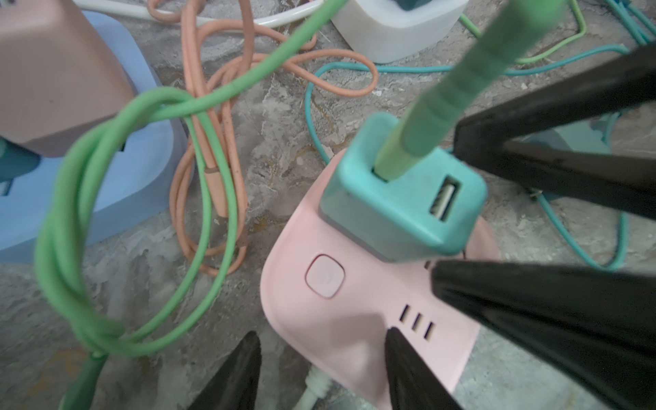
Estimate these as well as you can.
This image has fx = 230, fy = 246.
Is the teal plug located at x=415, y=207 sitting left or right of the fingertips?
Pretty sure it's right.
